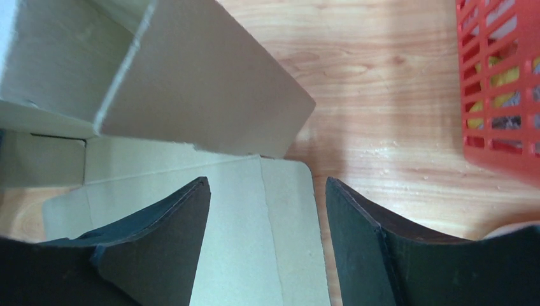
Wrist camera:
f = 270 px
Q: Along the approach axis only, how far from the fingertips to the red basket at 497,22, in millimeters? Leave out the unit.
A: 96
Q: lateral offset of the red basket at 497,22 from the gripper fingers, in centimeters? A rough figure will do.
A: 16 right
